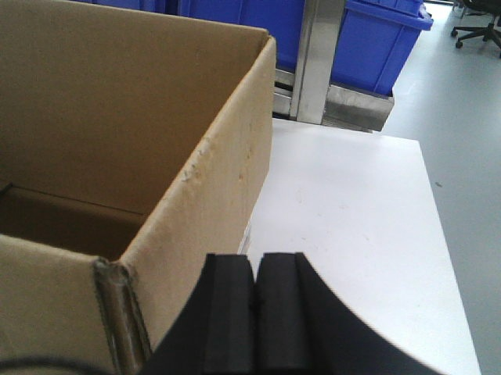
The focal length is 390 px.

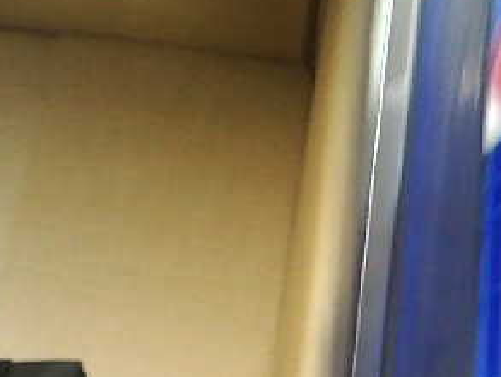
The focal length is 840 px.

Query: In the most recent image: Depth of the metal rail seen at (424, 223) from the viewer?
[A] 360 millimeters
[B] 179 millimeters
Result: [A]
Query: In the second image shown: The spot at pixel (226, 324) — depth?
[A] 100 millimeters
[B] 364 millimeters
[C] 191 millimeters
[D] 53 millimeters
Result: [B]
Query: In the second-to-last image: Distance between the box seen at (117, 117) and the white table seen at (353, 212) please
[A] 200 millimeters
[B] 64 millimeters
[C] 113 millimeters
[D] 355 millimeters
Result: [D]
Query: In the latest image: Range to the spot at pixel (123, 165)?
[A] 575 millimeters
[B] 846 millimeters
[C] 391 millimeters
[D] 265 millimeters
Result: [C]
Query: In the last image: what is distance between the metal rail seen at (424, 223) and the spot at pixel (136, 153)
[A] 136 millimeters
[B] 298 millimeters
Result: [A]
